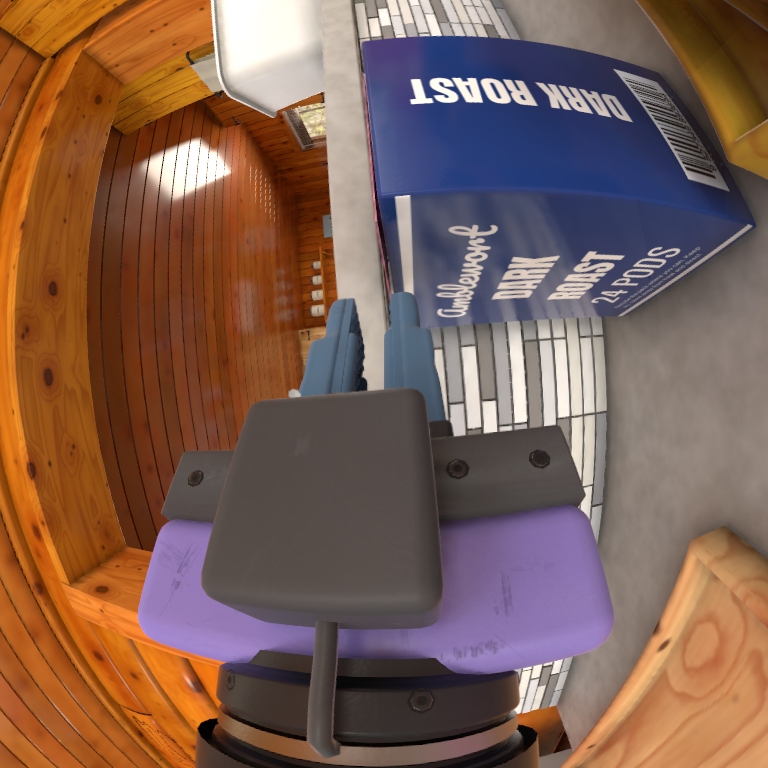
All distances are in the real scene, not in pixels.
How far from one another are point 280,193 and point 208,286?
1.984m

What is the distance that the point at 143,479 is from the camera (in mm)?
1223

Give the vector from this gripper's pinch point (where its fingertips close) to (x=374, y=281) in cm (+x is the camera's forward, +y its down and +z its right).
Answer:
(12.9, -5.8, -0.5)

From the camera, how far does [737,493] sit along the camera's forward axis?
4.92 inches

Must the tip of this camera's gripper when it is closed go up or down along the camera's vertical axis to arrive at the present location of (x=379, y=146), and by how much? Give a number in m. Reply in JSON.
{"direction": "up", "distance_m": 0.062}

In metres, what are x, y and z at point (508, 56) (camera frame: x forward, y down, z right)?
(0.117, -0.172, 0.065)

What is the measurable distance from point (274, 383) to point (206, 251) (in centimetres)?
133.9

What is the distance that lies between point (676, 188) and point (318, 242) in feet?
13.904

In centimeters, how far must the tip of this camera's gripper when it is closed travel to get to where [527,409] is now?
21.0

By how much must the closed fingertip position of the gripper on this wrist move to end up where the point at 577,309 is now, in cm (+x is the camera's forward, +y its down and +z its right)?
(7.6, -2.8, 14.9)

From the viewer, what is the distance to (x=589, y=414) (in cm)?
30.1

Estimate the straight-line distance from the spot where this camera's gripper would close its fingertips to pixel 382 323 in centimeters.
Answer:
13.3

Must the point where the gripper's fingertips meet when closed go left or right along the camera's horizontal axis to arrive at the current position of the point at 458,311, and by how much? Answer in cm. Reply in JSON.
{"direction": "right", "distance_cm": 5.3}

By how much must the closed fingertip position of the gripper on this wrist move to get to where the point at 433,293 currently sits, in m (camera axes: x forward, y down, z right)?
(0.040, -0.024, 0.032)

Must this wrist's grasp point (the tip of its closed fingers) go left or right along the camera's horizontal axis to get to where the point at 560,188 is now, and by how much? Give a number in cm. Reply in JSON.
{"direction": "right", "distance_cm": 6.8}

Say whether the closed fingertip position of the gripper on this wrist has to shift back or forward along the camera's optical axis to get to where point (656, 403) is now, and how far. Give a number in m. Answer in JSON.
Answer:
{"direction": "forward", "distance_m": 0.061}

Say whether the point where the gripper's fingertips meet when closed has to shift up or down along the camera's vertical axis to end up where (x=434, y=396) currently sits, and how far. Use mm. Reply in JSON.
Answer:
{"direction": "down", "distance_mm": 32}

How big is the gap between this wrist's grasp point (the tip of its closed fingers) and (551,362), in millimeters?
212

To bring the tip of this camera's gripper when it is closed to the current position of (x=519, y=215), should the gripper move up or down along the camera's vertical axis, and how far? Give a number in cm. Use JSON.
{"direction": "up", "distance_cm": 3.8}

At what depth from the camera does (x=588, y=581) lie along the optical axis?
0.046 m
